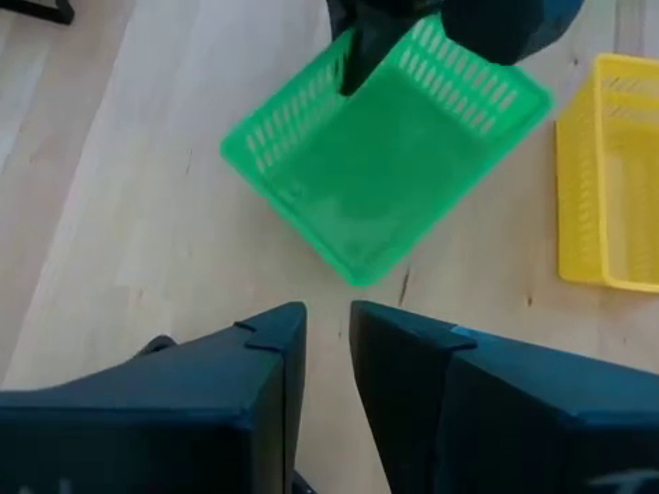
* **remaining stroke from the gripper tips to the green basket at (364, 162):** 22 cm
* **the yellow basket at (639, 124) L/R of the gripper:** right
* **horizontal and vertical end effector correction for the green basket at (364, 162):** right by 5 cm, up by 1 cm
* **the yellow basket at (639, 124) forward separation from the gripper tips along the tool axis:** 26 cm
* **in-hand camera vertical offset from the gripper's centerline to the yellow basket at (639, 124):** up by 3 cm
